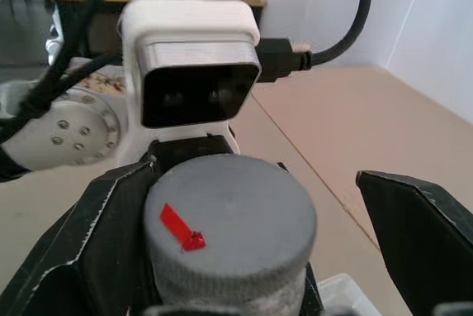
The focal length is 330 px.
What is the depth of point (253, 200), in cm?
9.0
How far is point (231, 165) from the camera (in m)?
0.11
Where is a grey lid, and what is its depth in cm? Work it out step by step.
Position in the image: (238, 212)
Edge pixels: (144, 225), (315, 225)
Apparent span = 315 − 144 = 171 px
Actual span ≈ 4.4 cm
Depth = focal length × actual span / apparent span = 330 × 4.4 / 171 = 8.5 cm
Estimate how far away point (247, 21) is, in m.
0.11
